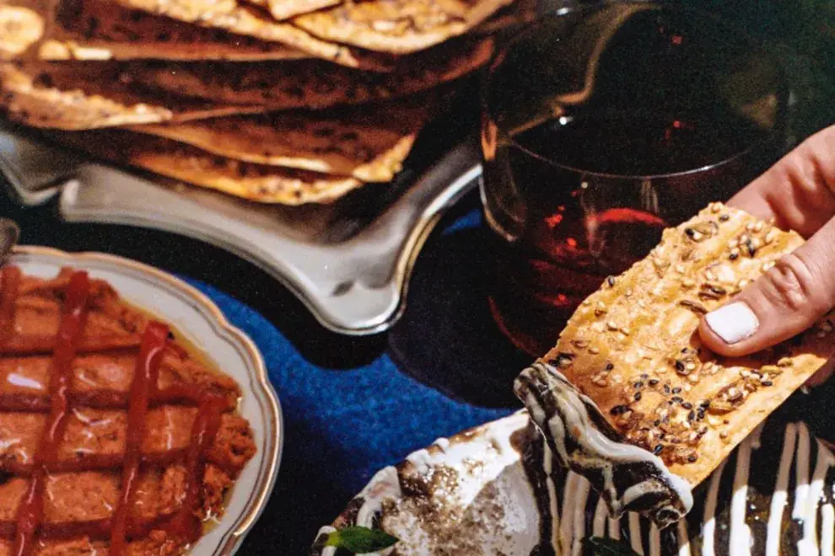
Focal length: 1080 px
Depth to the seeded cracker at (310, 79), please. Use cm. Its depth is about 31.0 centimetres.
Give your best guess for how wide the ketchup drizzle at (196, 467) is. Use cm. Around 0.4 centimetres, I'd say.
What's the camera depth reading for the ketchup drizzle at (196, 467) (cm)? About 26.5 centimetres from the camera.
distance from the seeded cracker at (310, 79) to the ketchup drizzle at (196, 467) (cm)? 11.6 centimetres
